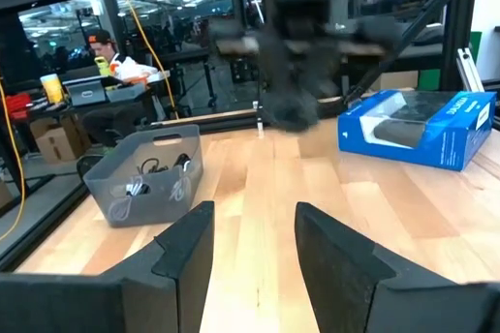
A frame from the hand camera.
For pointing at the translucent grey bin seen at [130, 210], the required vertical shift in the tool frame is down.
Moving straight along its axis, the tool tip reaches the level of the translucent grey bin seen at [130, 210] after 289 mm.
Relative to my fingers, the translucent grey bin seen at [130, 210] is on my left.
